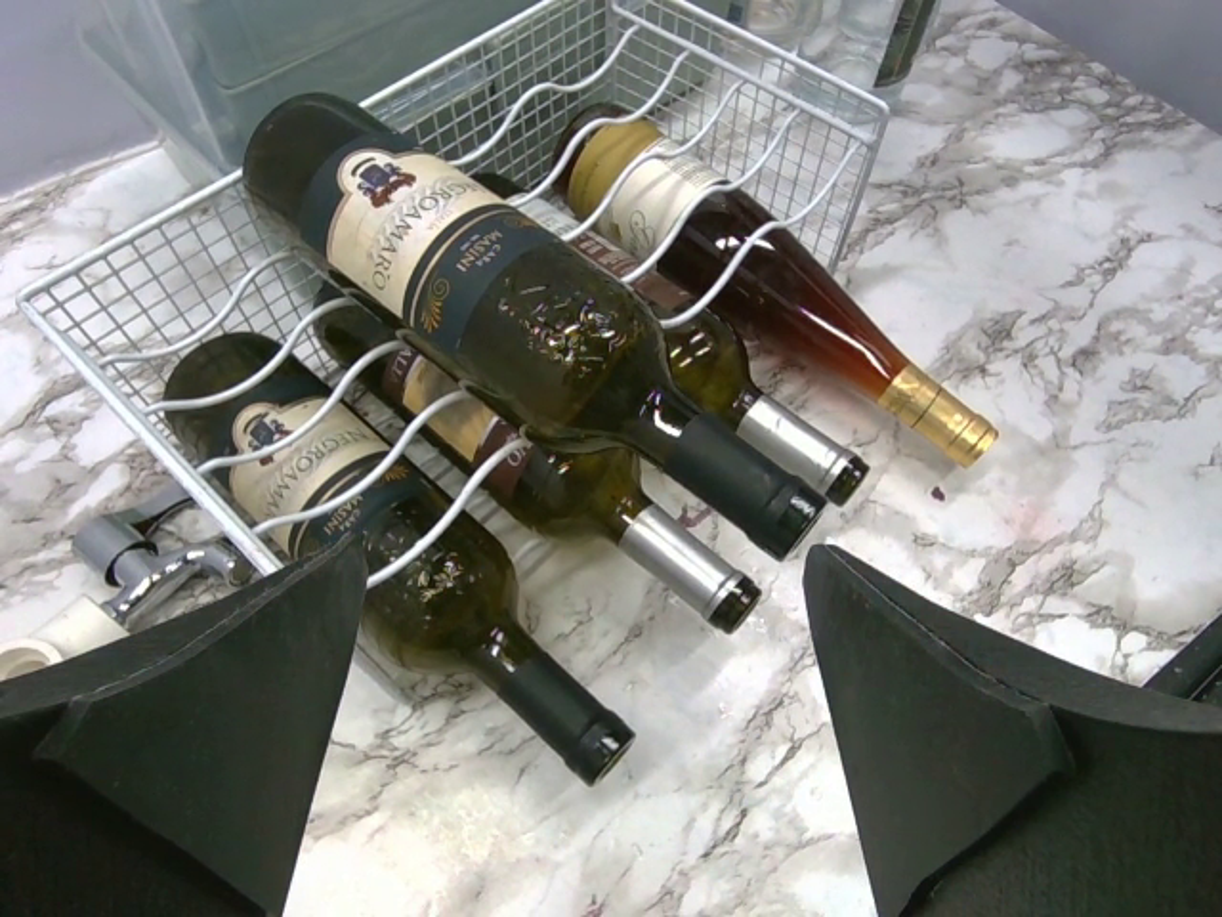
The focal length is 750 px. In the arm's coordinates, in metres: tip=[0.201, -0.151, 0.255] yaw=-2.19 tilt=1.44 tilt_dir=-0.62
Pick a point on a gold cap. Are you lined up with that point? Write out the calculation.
Gold cap: at (923, 405)
Where the gripper would land if lowered vertically: (598, 756)
Error right in the image ≈ 0.179 m
Error up in the image ≈ 0.188 m
Image right, in the arm's axes = (cos(yaw), sin(yaw)) = (cos(-2.19), sin(-2.19)) = (-0.580, -0.814)
Image up, in the arm's axes = (-sin(yaw), cos(yaw)) = (0.814, -0.580)
Move = error right × image right + error up × image up = 0.179 × (-0.580, -0.814) + 0.188 × (0.814, -0.580) = (0.049, -0.255) m
Goal = tip + move = (0.201, -0.151) + (0.049, -0.255) = (0.250, -0.406) m
Distance to move = √(0.049² + (-0.255)²) = 0.260 m
Lined up (within 0.02 m)? 0.260 ≥ 0.02, so no
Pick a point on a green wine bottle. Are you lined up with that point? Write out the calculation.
Green wine bottle: at (554, 342)
Where the gripper would land if lowered vertically: (598, 756)
Error right in the image ≈ -0.016 m
Error up in the image ≈ 0.124 m
Image right, in the arm's axes = (cos(yaw), sin(yaw)) = (cos(-2.19), sin(-2.19)) = (-0.580, -0.814)
Image up, in the arm's axes = (-sin(yaw), cos(yaw)) = (0.814, -0.580)
Move = error right × image right + error up × image up = -0.016 × (-0.580, -0.814) + 0.124 × (0.814, -0.580) = (0.110, -0.059) m
Goal = tip + move = (0.201, -0.151) + (0.110, -0.059) = (0.311, -0.210) m
Distance to move = √(0.110² + (-0.059)²) = 0.125 m
Lined up (within 0.02 m)? 0.125 ≥ 0.02, so no
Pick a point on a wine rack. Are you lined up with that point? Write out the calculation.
Wine rack: at (638, 48)
Where the gripper would land if lowered vertically: (598, 756)
Error right in the image ≈ 0.023 m
Error up in the image ≈ 0.418 m
Image right, in the arm's axes = (cos(yaw), sin(yaw)) = (cos(-2.19), sin(-2.19)) = (-0.580, -0.814)
Image up, in the arm's axes = (-sin(yaw), cos(yaw)) = (0.814, -0.580)
Move = error right × image right + error up × image up = 0.023 × (-0.580, -0.814) + 0.418 × (0.814, -0.580) = (0.327, -0.261) m
Goal = tip + move = (0.201, -0.151) + (0.327, -0.261) = (0.528, -0.412) m
Distance to move = √(0.327² + (-0.261)²) = 0.418 m
Lined up (within 0.02 m)? 0.418 ≥ 0.02, so no
